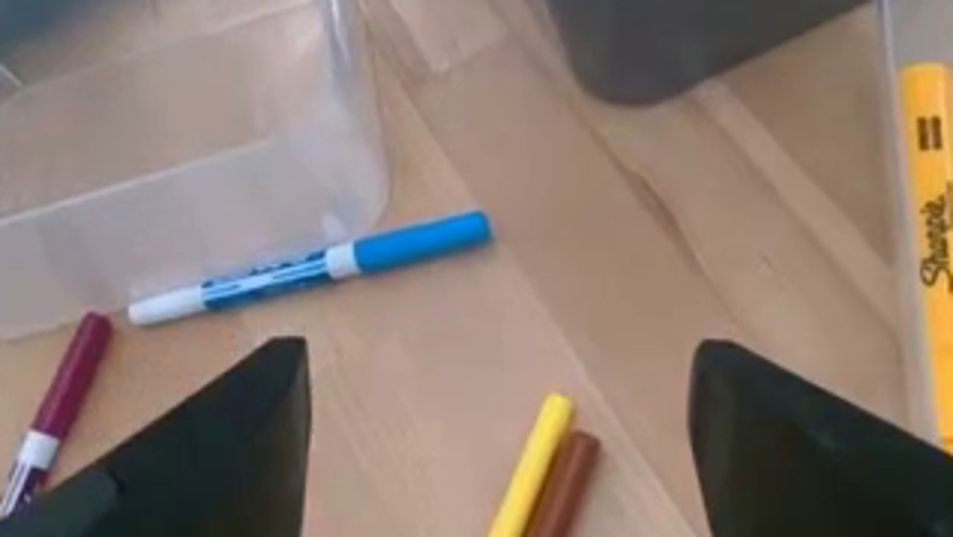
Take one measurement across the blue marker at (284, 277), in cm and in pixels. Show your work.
True size ≈ 13.6 cm
Endpoints: (130, 318), (486, 225)
Size in pixels = √((486 - 130)² + (318 - 225)²) = 368 px
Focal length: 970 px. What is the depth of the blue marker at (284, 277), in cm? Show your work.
Distance from the camera = focal length · true size / size in pixels = 970 · 13.6 / 368 = 35.8 cm
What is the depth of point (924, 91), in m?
0.295
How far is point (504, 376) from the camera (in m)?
0.315
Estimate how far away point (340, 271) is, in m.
0.342
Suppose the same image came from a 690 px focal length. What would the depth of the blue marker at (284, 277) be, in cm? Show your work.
Distance from the camera = focal length · true size / size in pixels = 690 · 13.6 / 368 = 25.5 cm
